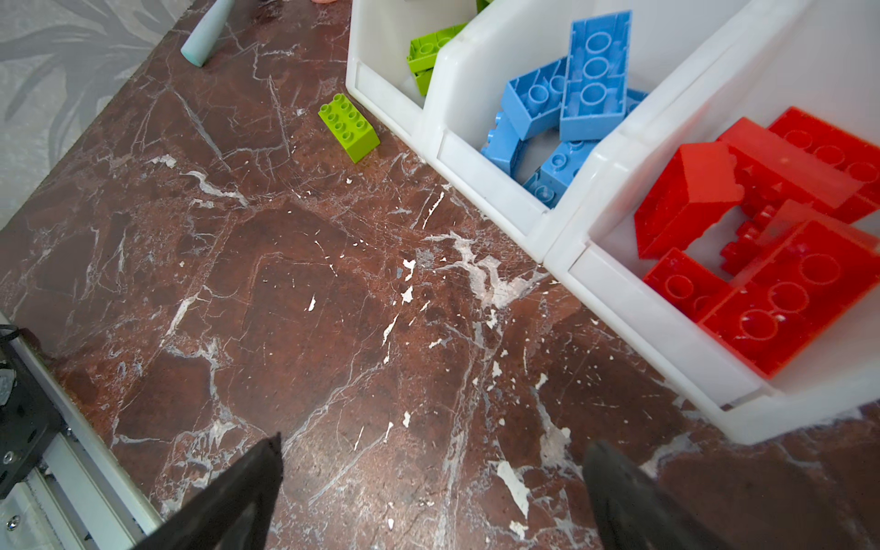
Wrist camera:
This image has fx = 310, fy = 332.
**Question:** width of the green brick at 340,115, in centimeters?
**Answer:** 3.1cm

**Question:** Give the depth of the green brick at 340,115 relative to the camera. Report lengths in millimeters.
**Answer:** 296mm

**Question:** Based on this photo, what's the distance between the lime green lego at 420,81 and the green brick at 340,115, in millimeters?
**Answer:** 81mm

